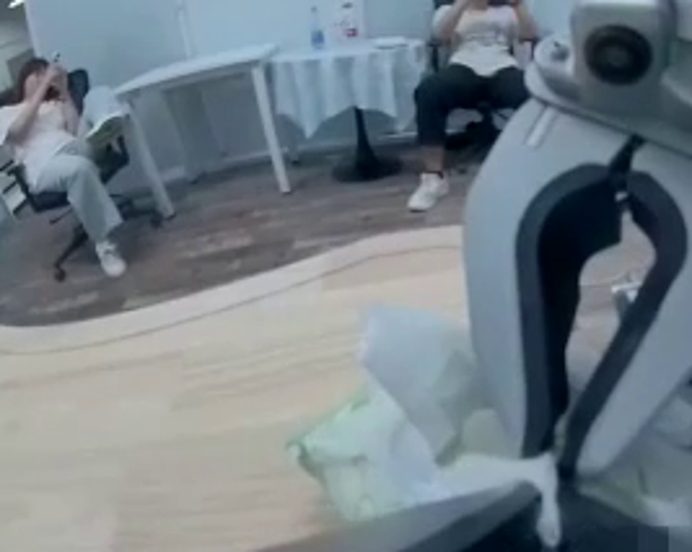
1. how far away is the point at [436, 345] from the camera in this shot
0.124 metres
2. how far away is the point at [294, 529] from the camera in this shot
0.188 metres
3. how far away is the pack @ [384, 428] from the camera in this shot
0.141 metres
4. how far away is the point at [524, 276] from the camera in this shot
0.113 metres
